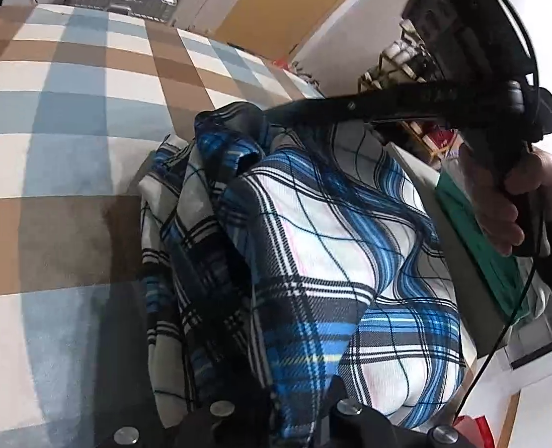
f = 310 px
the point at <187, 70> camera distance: 32.2 cm
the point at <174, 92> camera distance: 27.7 cm
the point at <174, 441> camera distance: 5.6 cm
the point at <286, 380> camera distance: 7.3 cm
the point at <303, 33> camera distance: 190.6 cm
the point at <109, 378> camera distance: 10.8 cm
